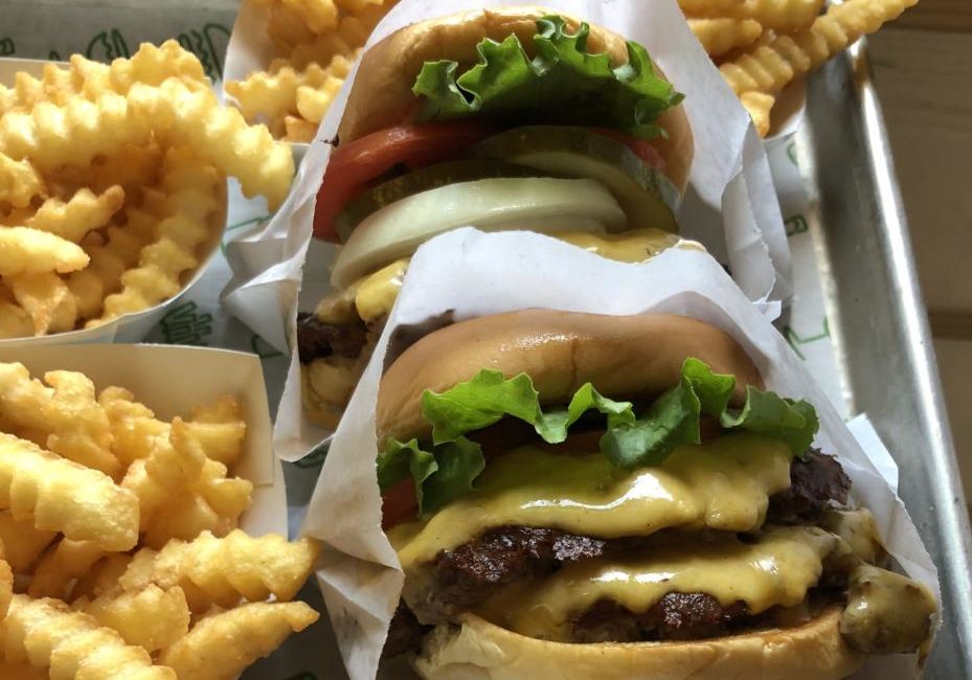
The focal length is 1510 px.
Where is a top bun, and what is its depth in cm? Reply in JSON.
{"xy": [557, 360], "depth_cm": 34.2}
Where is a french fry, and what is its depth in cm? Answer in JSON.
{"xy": [226, 569], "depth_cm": 35.6}
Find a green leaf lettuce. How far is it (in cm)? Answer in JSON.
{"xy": [554, 427], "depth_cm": 33.4}
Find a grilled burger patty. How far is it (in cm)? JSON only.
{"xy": [604, 618], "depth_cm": 32.8}
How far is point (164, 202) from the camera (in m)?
0.428
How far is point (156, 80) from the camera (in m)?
0.429
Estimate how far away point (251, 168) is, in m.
0.423
